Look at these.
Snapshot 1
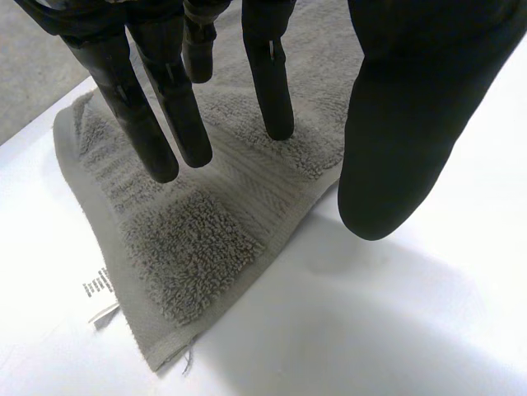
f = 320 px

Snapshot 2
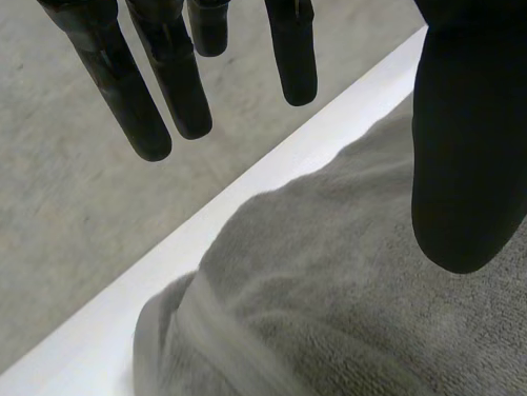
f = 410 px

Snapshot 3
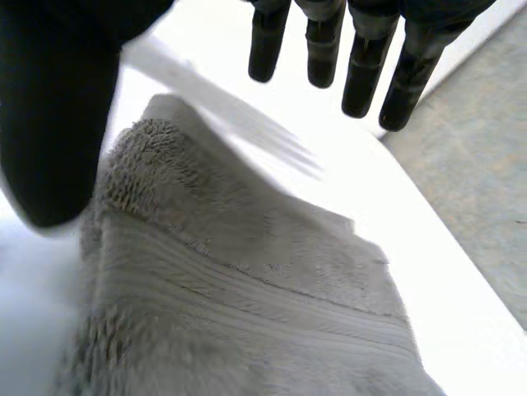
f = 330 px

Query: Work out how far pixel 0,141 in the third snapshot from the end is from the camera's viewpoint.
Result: roughly 55.9 cm
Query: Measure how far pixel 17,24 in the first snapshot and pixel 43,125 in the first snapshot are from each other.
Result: roughly 17.7 cm
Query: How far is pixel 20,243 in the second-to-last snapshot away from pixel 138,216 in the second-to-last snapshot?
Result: roughly 16.4 cm
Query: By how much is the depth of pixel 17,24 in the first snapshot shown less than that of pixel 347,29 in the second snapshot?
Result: 28.3 cm
